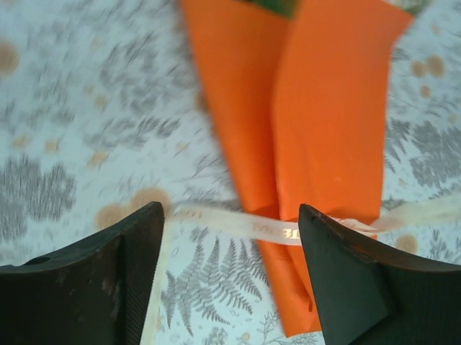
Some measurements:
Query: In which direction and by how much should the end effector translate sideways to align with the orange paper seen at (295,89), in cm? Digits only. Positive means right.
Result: +6.7
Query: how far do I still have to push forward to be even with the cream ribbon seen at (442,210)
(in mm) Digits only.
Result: 159
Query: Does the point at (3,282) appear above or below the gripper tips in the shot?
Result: below
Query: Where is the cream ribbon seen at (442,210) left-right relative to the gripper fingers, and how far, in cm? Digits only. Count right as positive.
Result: +33.2
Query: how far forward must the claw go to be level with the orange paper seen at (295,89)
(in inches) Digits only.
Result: 6.8
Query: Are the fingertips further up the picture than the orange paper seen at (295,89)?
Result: no
